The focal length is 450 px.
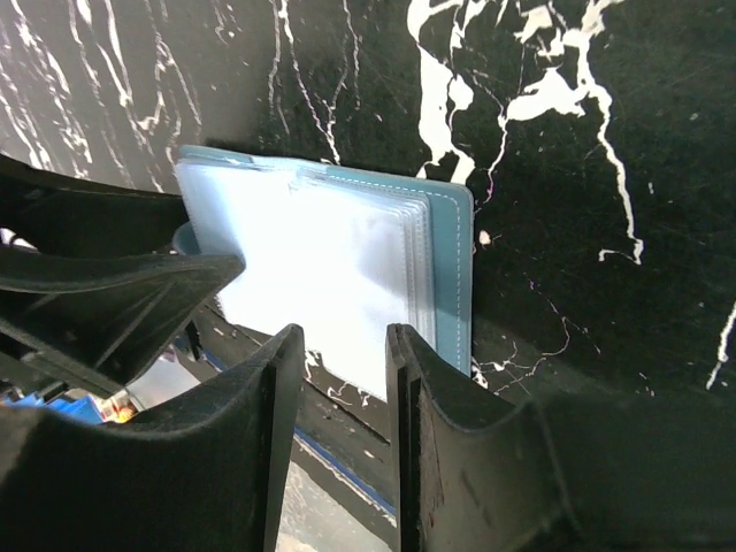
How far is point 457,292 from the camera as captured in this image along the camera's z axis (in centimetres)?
15.4

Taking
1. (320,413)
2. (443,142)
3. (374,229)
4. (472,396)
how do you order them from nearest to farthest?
(472,396), (443,142), (374,229), (320,413)

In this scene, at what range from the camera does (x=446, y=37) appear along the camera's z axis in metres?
0.118

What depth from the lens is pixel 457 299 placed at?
6.11 inches

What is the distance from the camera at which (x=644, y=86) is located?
9.5 cm

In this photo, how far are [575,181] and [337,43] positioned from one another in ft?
0.275

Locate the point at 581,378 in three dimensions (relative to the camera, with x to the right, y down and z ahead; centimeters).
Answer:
(6.7, 3.1, 14.3)

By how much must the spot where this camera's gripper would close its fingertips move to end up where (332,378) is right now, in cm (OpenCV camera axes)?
(-1.2, 3.8, 10.1)

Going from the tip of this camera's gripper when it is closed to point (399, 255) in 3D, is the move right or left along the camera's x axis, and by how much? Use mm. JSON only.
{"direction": "right", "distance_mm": 19}

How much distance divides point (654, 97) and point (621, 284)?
1.86 inches

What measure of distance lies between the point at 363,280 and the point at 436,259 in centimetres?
3.3

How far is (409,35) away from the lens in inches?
4.89

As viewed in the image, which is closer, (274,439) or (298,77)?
(274,439)

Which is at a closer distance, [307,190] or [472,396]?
[472,396]

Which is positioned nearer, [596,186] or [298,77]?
[596,186]

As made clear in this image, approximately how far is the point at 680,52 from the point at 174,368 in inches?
19.57

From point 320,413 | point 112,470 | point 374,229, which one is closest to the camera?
point 112,470

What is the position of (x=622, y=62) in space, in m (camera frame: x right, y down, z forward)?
(0.054, -0.047, 0.096)

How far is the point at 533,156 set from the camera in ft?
0.389

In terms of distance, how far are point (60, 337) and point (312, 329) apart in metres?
0.104

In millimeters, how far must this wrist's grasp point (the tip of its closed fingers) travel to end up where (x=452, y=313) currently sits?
39

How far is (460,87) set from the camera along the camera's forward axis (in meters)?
0.122

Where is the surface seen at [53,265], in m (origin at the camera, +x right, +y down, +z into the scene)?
(-0.115, -0.006, 0.163)

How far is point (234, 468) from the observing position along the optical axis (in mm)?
66

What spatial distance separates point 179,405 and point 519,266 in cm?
10.2

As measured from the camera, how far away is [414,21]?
4.78 inches

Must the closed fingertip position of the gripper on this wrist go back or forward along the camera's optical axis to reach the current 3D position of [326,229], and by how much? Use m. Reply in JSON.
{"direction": "forward", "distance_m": 0.024}
